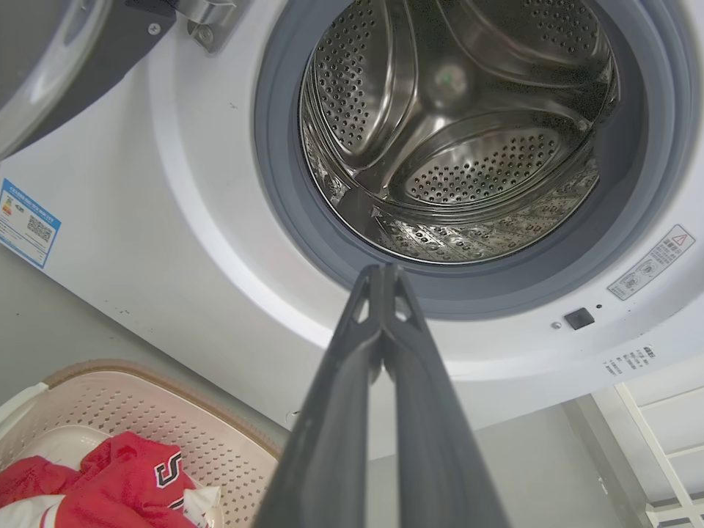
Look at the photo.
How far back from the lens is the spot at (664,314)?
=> 0.302 m
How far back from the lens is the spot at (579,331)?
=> 0.354 m
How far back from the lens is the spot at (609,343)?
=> 0.338 m
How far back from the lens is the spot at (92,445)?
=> 0.436 m
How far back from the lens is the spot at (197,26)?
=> 0.269 m
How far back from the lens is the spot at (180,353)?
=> 0.511 m
